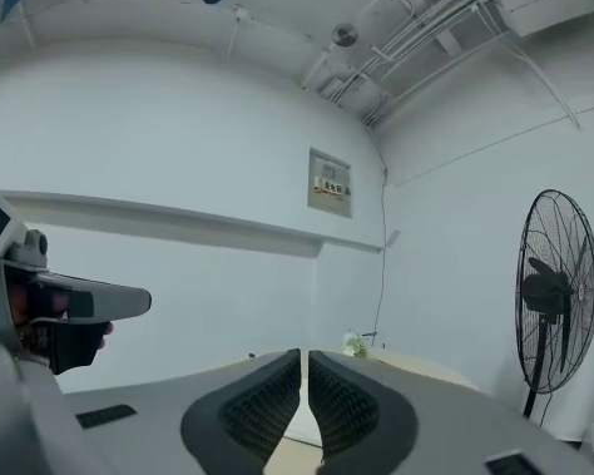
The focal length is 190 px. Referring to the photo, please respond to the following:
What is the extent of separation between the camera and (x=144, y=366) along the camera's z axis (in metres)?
0.816

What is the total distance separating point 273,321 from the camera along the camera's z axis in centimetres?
126.0

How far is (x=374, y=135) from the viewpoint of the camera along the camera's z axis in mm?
2166

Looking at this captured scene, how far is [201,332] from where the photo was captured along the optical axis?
3.367 feet

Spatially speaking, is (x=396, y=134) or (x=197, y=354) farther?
(x=396, y=134)

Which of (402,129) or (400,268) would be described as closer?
(400,268)

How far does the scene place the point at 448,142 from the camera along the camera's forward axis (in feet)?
4.493

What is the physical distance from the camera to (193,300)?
1.050 metres

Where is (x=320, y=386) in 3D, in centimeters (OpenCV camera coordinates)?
(1.2, 7.6, 7.9)

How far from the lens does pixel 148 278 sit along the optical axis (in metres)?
0.954

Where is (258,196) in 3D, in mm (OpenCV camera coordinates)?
(-252, -275, 1246)

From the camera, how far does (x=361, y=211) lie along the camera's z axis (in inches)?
66.99

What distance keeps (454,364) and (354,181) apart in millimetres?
1781

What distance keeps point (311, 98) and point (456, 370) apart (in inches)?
108.75

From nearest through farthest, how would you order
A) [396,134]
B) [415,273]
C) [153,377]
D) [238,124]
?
1. [153,377]
2. [238,124]
3. [415,273]
4. [396,134]

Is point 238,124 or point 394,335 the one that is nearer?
point 238,124

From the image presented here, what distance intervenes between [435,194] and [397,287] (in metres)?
0.909

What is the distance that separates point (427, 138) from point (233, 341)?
2.414m

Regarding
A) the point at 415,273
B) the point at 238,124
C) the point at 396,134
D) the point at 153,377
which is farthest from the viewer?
the point at 396,134

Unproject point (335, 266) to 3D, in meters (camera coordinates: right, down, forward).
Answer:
(0.312, 0.233, 1.515)

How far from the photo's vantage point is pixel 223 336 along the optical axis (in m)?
1.081

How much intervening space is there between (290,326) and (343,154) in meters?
1.624

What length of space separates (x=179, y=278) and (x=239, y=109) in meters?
1.305
